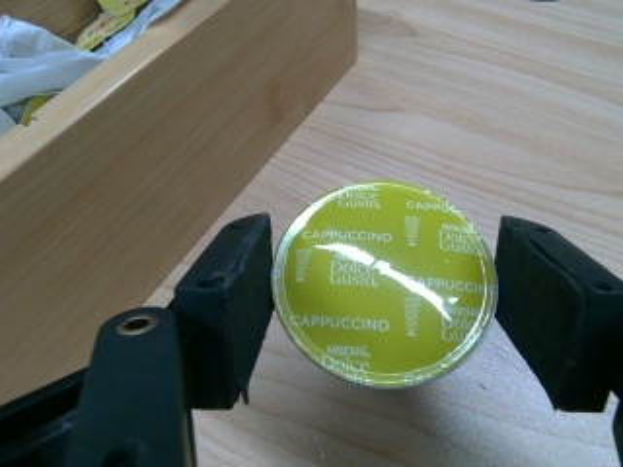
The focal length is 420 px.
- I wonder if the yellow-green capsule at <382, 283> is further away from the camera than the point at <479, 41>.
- no
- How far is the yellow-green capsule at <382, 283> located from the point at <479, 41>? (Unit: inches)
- 8.0 in
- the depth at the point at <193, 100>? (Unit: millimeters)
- 142 mm
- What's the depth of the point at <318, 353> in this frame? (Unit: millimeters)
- 83 mm
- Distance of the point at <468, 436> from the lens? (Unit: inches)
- 5.0 in
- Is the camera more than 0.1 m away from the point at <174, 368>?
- no
